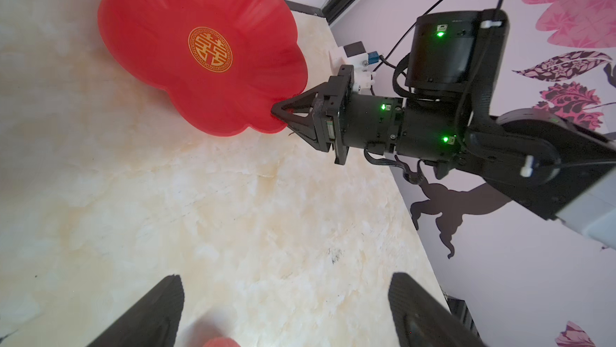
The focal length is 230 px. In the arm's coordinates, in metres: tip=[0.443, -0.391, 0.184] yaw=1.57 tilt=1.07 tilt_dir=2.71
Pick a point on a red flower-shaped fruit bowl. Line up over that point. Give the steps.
Red flower-shaped fruit bowl: at (198, 28)
Where the gripper would land: (173, 285)
Gap right in the image ≈ -0.025 m (measured parallel to the ground, though from here the point appears right of the landing spot)
Gap up in the image ≈ 0.279 m
Image right, in the arm's axes = (cos(yaw), sin(yaw)) = (cos(1.57), sin(1.57)) = (0.001, 1.000)
Image up, in the arm's axes = (-sin(yaw), cos(yaw)) = (-1.000, 0.001)
Move = gap right · image right + gap up · image up = -0.025 · (0.001, 1.000) + 0.279 · (-1.000, 0.001) = (-0.279, -0.025) m
New position = tip + move = (0.443, -0.391) + (-0.279, -0.025) = (0.164, -0.416) m
Distance to move = √((-0.279)² + (-0.025)²) = 0.280 m
Lined up to begin with (within 0.02 m)? 0.280 ≥ 0.02, so no
